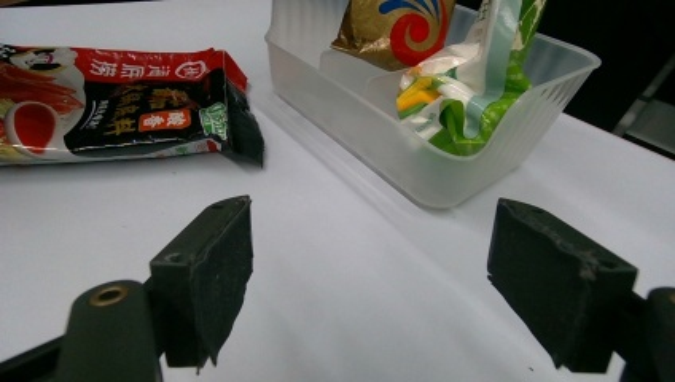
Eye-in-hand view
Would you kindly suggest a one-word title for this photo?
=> Packets
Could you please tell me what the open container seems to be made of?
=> Translucent plastic
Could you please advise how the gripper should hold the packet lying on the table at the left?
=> Gently, without squeezing too hard
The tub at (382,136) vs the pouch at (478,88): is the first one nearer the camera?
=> Nope.
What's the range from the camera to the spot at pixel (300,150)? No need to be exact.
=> Around 27 cm.
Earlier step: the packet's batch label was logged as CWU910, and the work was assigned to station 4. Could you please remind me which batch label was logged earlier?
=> The batch label logged earlier was CWU910.
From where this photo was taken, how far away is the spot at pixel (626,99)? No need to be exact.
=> Around 129 cm.
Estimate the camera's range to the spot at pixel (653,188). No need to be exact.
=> Around 29 cm.
